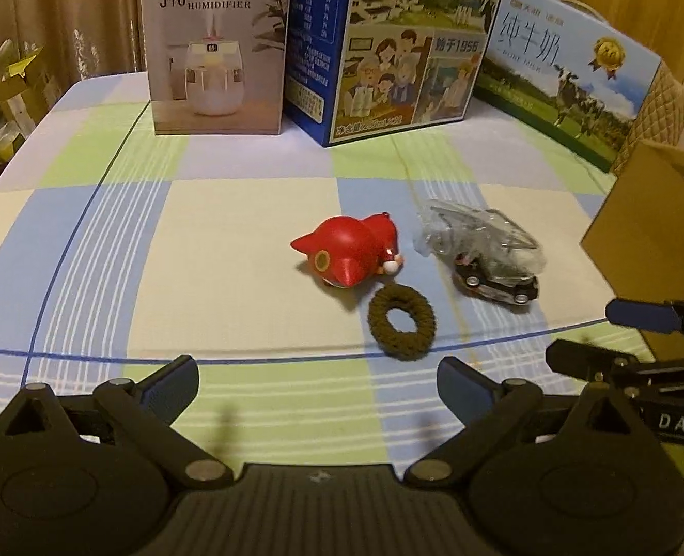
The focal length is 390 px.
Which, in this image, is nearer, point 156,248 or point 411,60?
point 156,248

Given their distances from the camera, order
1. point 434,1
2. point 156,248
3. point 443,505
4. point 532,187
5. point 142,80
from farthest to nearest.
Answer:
point 142,80 → point 532,187 → point 434,1 → point 156,248 → point 443,505

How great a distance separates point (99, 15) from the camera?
2.930 ft

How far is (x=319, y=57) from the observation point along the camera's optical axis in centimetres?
30.8

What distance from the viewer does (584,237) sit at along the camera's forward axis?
1.069 ft

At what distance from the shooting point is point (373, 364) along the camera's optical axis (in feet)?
0.736

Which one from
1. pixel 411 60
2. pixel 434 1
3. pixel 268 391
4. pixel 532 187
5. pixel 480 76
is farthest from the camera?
pixel 480 76

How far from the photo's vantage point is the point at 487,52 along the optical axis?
47.1cm

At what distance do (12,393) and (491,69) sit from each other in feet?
2.155

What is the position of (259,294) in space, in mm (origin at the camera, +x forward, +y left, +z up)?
(243, 53, -11)

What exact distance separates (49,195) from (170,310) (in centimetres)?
18.7

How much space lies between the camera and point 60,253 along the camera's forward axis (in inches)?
9.23

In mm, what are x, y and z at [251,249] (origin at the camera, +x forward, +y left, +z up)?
(267, 63, 20)

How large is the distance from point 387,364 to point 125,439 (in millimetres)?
175

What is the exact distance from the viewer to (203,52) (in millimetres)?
284

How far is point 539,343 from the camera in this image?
25.1 cm

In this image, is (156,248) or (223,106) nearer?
(156,248)

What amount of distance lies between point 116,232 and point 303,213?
14.8 centimetres

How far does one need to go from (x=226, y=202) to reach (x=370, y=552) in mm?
285

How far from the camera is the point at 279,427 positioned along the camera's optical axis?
0.627ft

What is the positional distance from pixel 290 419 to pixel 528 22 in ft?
1.828

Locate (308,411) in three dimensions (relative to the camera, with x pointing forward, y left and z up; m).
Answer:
(0.200, 0.018, -0.072)

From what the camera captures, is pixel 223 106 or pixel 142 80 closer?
pixel 223 106
